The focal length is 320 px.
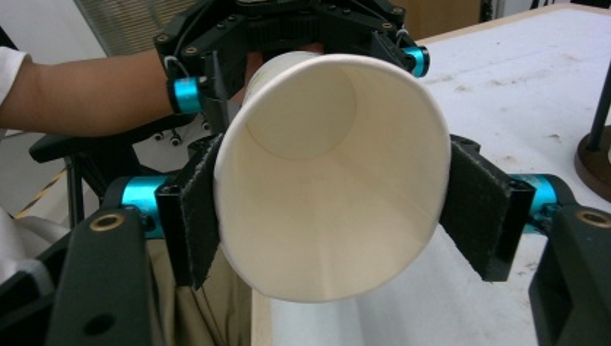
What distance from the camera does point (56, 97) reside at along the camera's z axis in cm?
32.5

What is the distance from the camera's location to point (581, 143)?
24.4 centimetres

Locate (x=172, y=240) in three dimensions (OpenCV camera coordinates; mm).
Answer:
(-30, 15, 73)

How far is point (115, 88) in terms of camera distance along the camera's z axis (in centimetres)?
32.2

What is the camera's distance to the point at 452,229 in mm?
95

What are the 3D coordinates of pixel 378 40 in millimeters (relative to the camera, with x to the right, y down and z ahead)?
(37, -67, 159)

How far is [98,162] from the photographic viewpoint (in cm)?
41.6

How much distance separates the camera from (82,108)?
0.329 m

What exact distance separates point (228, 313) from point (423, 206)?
0.287 metres

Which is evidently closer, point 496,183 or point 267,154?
point 496,183

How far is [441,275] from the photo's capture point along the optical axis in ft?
0.645

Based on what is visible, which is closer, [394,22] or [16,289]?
[16,289]

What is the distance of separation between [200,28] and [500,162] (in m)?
0.248

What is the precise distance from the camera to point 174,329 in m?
0.296

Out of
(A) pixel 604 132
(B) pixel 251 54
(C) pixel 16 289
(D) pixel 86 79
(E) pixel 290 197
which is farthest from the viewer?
(D) pixel 86 79

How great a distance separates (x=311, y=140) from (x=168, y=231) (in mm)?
91

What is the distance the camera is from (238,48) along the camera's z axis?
17.1cm

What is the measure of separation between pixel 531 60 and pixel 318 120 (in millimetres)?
393

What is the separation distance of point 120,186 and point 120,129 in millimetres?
319

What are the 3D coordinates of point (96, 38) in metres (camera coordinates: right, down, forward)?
(-1.475, -0.950, 2.216)

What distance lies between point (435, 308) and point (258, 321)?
0.349 feet

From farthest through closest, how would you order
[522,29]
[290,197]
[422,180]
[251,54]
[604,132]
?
1. [522,29]
2. [604,132]
3. [251,54]
4. [290,197]
5. [422,180]

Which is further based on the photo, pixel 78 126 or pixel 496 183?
pixel 78 126
